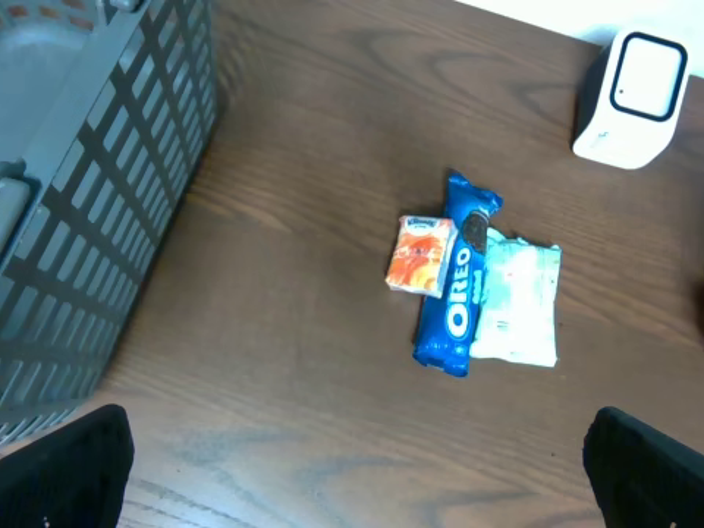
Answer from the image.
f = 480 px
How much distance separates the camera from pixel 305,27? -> 0.542 meters
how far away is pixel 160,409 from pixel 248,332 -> 0.101 meters
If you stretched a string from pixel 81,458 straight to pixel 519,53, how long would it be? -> 0.614 meters
